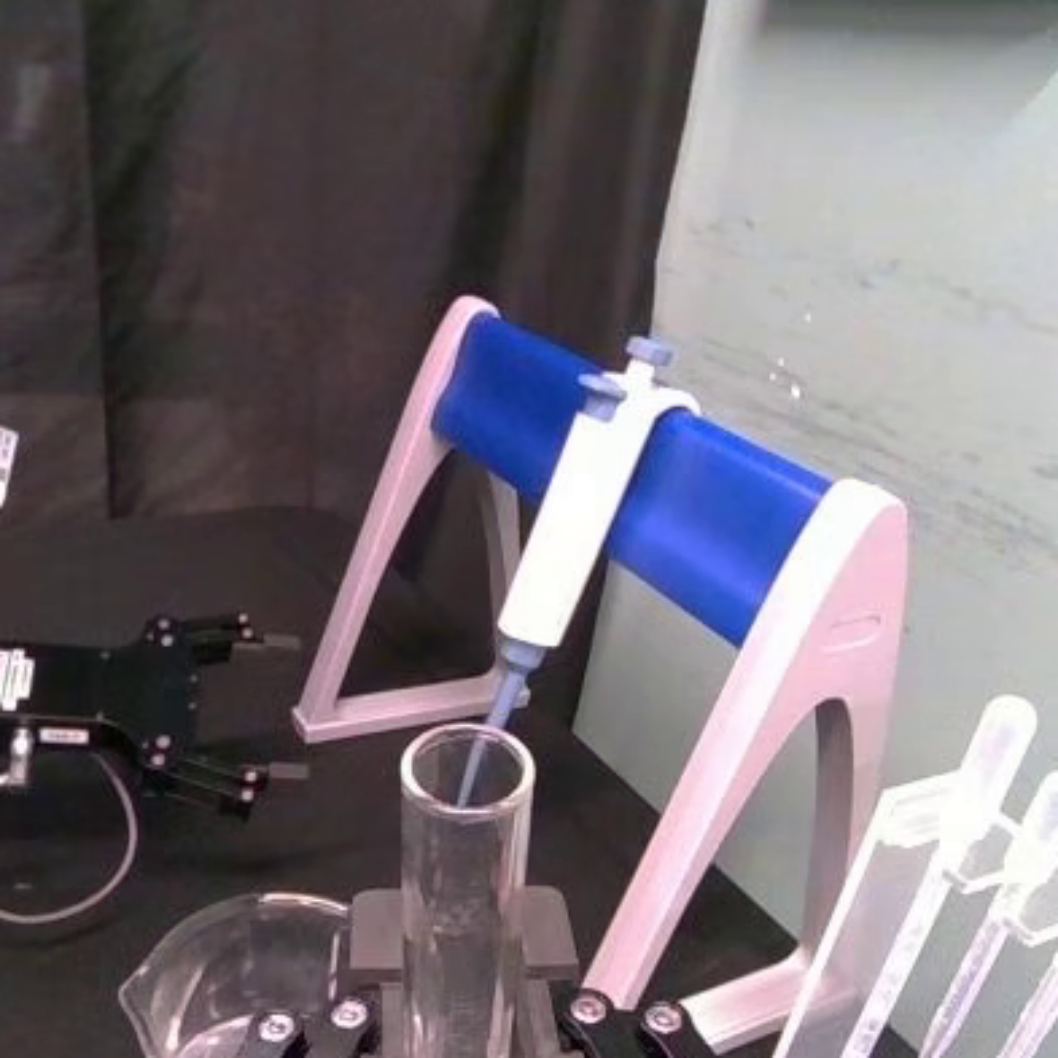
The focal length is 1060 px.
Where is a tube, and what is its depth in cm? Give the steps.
Pixel: (461, 878)
Endpoints: (402, 934), (518, 934)
Size in pixels = 518 - 402 = 116 px
Real size ~ 1.5 cm
Distance = focal length * real size / size in pixels = 1060 * 1.5 / 116 = 13.7 cm
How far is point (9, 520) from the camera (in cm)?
88.8
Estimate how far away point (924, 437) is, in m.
0.761
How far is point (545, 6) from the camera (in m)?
0.839
